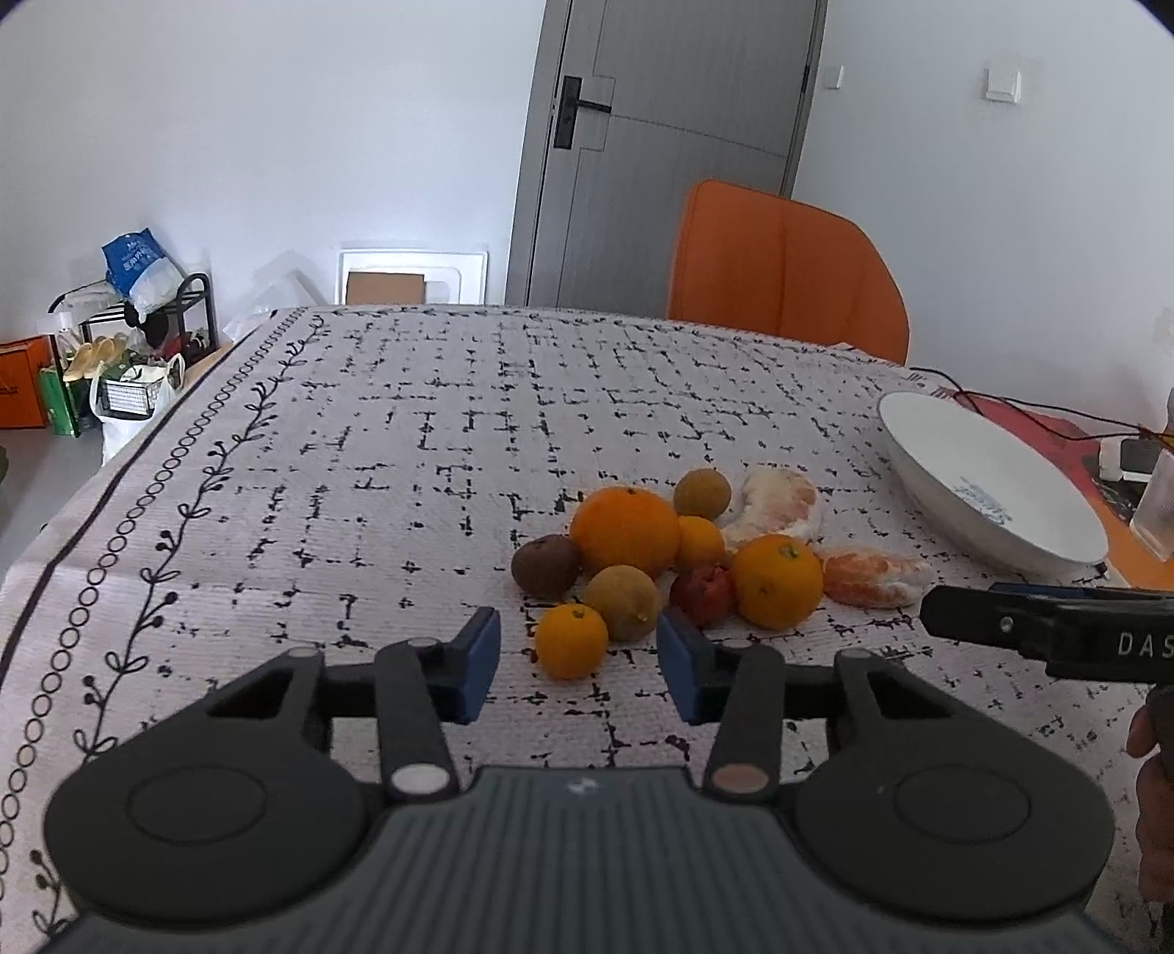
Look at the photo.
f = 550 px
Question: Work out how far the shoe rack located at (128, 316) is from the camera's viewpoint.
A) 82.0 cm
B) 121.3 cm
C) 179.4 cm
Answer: B

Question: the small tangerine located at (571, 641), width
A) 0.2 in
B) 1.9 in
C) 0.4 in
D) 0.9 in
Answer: D

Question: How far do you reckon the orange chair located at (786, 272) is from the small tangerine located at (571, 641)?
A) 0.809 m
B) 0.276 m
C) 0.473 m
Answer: A

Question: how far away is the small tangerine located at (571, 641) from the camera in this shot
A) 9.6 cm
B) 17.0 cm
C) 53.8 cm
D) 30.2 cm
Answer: B

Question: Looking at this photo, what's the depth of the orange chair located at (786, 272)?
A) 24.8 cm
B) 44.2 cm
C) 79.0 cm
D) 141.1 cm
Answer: C

